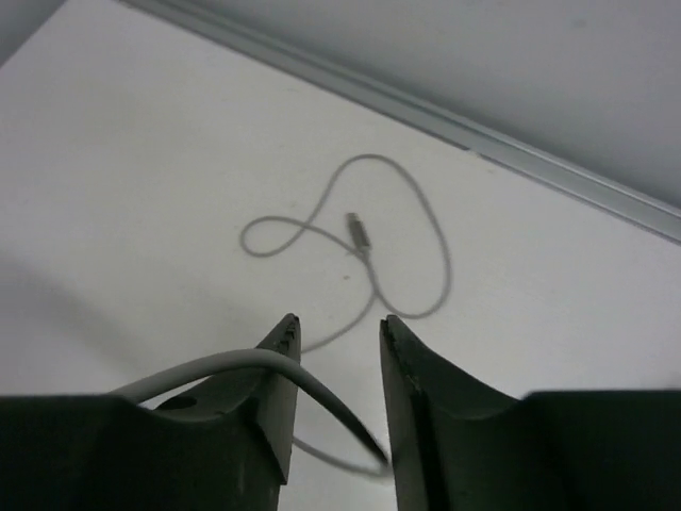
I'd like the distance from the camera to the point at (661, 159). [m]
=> 0.459 meters.
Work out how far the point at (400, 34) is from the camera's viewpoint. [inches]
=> 19.6 inches.
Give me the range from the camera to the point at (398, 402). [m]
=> 0.109 meters.
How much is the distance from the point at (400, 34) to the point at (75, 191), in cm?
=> 43.5 centimeters.
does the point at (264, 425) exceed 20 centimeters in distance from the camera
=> No.
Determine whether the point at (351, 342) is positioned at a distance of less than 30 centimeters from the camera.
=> No.
